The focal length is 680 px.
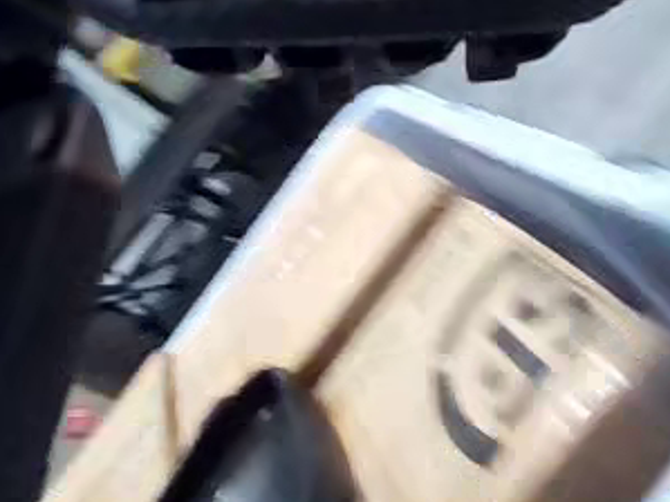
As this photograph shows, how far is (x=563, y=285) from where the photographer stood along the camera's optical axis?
0.258 m

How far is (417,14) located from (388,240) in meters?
0.288

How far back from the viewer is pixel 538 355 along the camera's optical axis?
0.247m

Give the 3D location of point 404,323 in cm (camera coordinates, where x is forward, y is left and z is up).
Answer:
(31.2, -3.2, -3.3)

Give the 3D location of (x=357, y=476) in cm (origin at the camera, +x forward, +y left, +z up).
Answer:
(28.0, -0.9, -9.0)

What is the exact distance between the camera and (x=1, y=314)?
6.0cm

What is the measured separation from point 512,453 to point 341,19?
0.199m

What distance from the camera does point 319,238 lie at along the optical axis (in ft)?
1.383

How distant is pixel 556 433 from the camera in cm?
22.4

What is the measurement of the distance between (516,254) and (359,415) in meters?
0.097

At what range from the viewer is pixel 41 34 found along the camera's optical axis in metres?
0.058

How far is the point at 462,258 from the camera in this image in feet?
1.011

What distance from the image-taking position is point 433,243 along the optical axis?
1.079 feet

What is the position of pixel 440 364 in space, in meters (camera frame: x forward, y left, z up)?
(0.281, -0.043, -0.045)

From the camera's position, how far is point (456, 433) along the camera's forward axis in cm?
25.6
